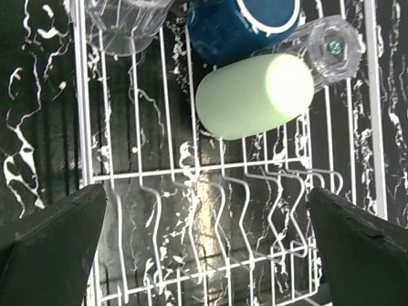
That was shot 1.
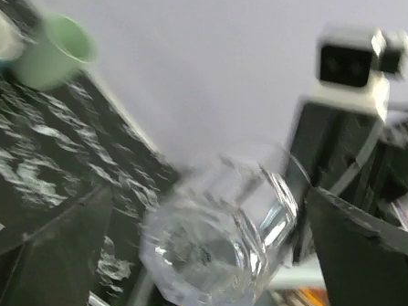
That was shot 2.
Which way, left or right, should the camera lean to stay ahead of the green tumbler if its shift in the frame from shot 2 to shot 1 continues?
right
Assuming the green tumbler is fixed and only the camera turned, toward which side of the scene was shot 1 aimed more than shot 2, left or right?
left
